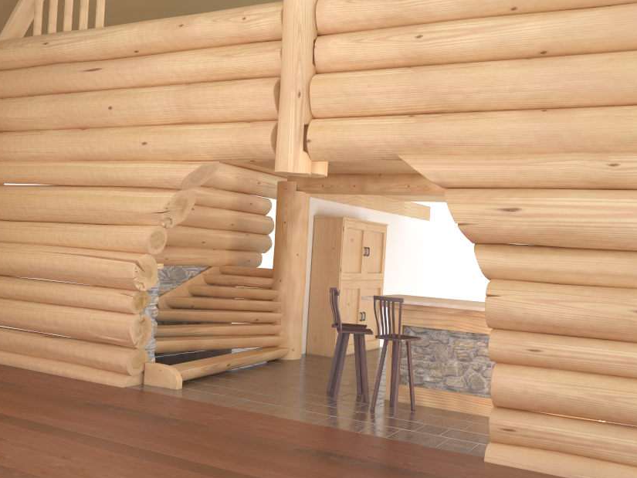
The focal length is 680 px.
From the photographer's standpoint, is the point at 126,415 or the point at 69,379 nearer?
the point at 126,415

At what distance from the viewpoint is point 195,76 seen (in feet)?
26.8

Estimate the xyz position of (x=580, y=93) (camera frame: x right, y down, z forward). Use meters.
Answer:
(2.27, -1.26, 5.89)

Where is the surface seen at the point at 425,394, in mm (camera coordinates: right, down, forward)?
(1287, 1883, 8172)

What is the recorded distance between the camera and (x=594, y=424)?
5711 mm

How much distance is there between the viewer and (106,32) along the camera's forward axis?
883 centimetres

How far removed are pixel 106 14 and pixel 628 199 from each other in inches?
335

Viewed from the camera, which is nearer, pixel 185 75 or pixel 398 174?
pixel 185 75

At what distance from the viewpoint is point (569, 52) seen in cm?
609

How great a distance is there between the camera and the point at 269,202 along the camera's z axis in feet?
42.2

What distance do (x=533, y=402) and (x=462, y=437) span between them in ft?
3.74

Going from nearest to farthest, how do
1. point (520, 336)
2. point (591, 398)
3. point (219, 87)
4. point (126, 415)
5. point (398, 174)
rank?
point (591, 398) → point (520, 336) → point (126, 415) → point (219, 87) → point (398, 174)

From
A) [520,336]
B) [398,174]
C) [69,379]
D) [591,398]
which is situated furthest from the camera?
[398,174]

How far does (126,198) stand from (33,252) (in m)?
1.65

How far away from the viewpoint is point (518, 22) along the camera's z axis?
6228 millimetres

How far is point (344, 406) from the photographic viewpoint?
791 cm

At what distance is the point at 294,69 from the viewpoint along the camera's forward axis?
285 inches

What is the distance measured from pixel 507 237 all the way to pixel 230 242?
662 centimetres

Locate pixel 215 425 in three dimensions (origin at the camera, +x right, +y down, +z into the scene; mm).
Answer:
(-1012, 1845, 6762)

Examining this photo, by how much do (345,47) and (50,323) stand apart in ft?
17.1

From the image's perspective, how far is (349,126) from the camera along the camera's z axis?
699cm

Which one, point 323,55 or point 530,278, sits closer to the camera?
point 530,278

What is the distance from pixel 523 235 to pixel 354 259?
6.26 meters
